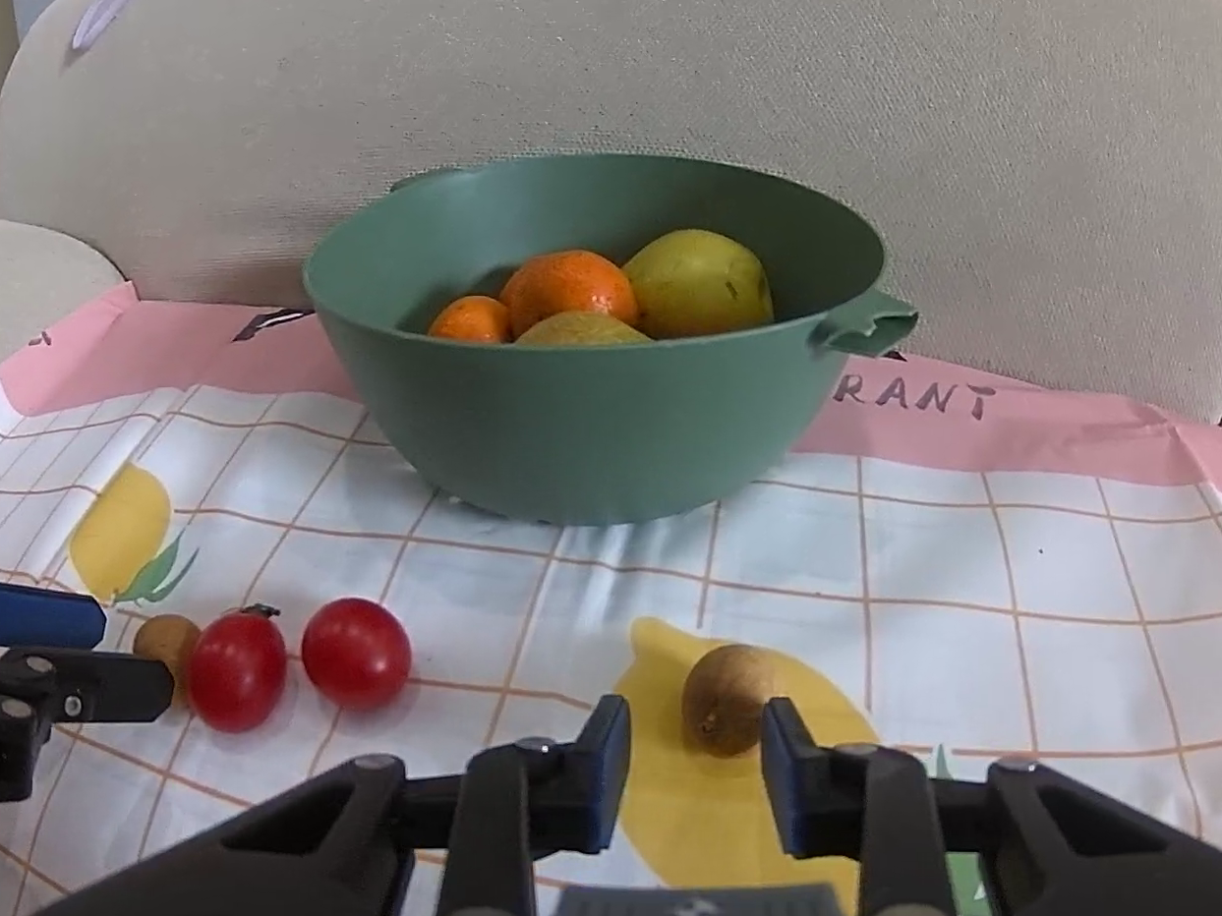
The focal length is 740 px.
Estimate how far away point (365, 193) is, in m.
0.339
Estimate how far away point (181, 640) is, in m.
0.174
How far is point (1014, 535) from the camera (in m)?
0.239
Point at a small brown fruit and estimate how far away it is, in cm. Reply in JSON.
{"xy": [727, 687], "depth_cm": 17.1}
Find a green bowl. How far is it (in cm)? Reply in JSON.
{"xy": [668, 426], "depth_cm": 18.6}
